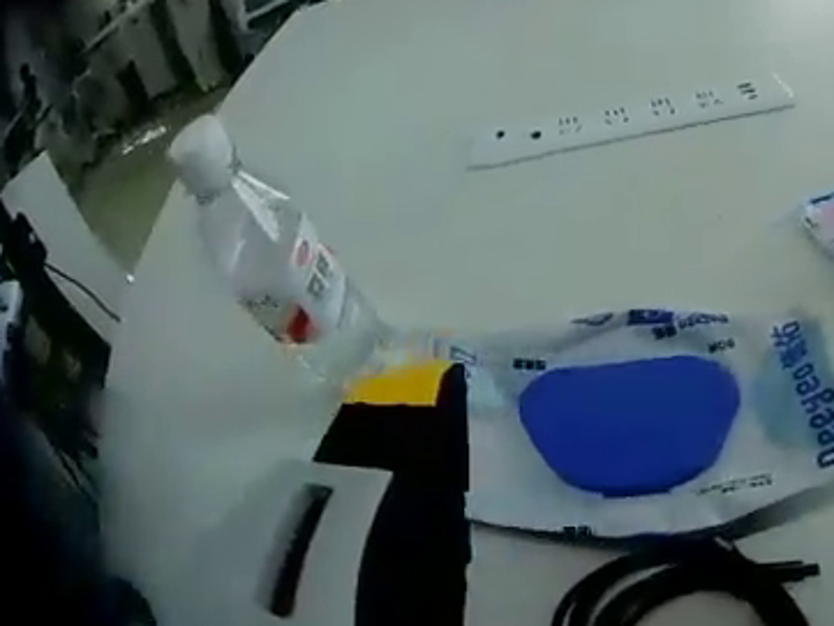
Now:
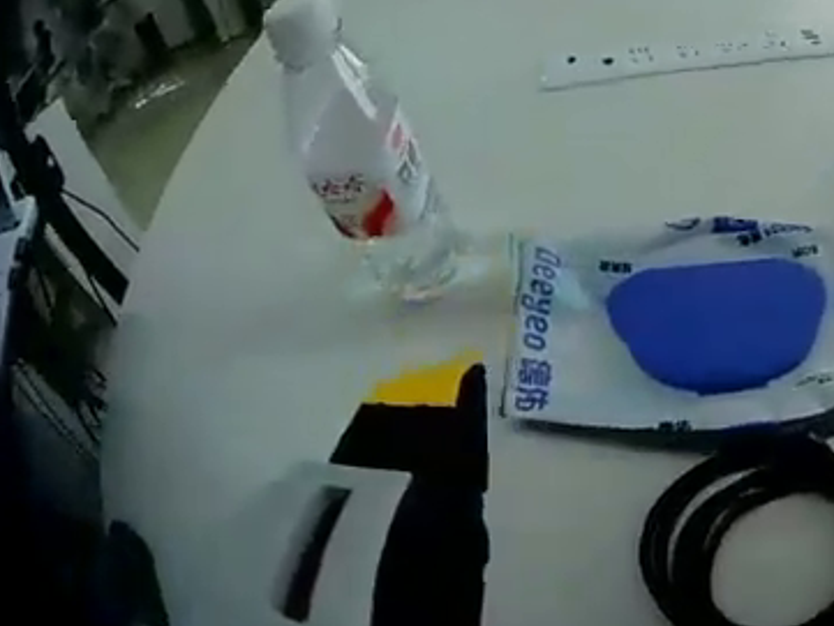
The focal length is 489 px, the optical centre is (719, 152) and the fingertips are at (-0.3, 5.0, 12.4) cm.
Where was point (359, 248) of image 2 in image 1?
[291, 349]
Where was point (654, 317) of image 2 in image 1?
[565, 419]
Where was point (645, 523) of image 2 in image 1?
[556, 612]
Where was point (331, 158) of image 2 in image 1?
[248, 277]
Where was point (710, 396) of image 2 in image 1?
[615, 499]
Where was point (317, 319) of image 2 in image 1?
[269, 407]
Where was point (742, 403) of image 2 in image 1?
[645, 509]
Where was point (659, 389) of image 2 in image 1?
[567, 491]
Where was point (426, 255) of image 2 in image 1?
[352, 352]
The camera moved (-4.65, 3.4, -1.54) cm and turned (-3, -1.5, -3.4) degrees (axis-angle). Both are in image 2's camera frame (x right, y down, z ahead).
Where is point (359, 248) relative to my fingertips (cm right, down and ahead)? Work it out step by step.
Match in image 1: (291, 349)
Lens distortion: too large to triangulate
Depth by eye ≈ 19.1 cm
Right of the camera ≈ -17.9 cm
Down from the camera ≈ 4.8 cm
From the fingertips = (right, down, depth) - fingertips = (-17.9, 4.8, 19.1) - (-0.3, 5.0, 12.4) = (-17.6, -0.2, 6.7) cm
Between the fingers? no
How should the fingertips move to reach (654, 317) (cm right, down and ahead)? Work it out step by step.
Match in image 1: (565, 419)
Lens distortion: too large to triangulate
Depth by eye ≈ 22.7 cm
Right of the camera ≈ -3.1 cm
Down from the camera ≈ 8.1 cm
From the fingertips = (right, down, depth) - fingertips = (-3.1, 8.1, 22.7) - (-0.3, 5.0, 12.4) = (-2.8, 3.1, 10.3) cm
Between the fingers? no
